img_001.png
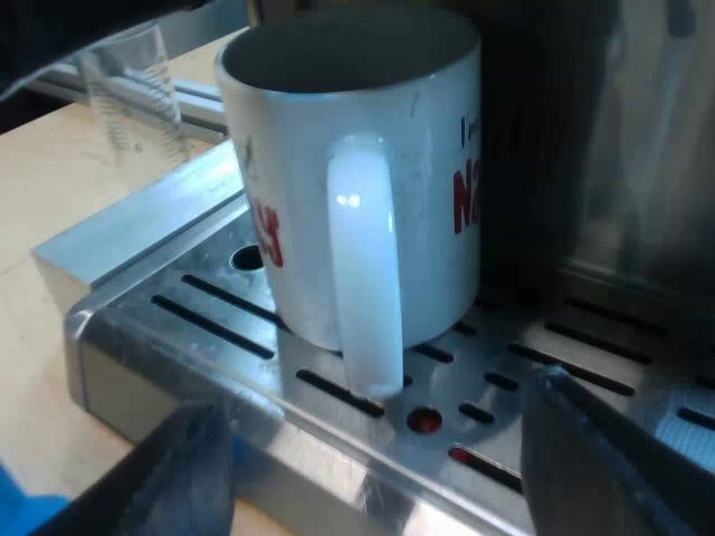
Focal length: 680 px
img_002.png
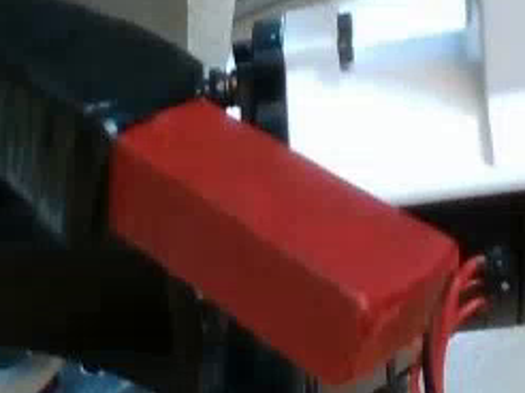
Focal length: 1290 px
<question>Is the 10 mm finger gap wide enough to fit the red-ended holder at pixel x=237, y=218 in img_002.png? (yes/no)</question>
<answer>no</answer>
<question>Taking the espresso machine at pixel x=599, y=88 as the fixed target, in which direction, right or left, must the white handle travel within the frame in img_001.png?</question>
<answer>right</answer>
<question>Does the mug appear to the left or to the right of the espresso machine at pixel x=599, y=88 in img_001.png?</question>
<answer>left</answer>
